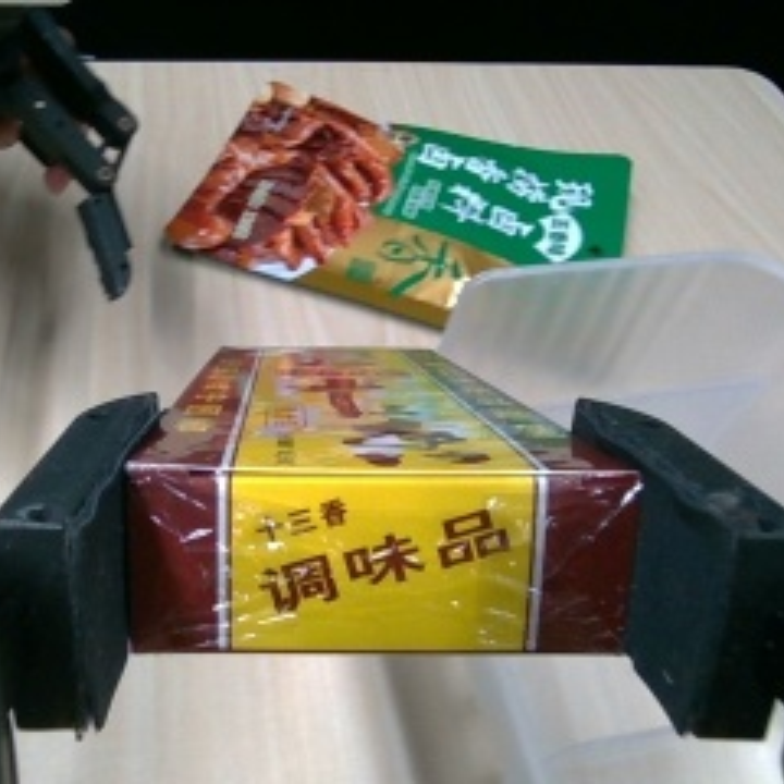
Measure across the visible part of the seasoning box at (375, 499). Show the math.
Real size: about 5.4 cm
Opposite edges: (129, 499), (635, 499)
Size in pixels = 635 - 129 = 506 px
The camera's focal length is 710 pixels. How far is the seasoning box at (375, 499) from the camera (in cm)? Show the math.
Distance from the camera = focal length * real size / size in pixels = 710 * 5.4 / 506 = 7.6 cm
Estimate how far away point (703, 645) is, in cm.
6.8
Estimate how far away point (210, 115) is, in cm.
44.2
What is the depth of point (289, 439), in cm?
8.7
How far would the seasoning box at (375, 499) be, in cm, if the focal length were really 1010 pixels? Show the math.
Distance from the camera = focal length * real size / size in pixels = 1010 * 5.4 / 506 = 10.8 cm
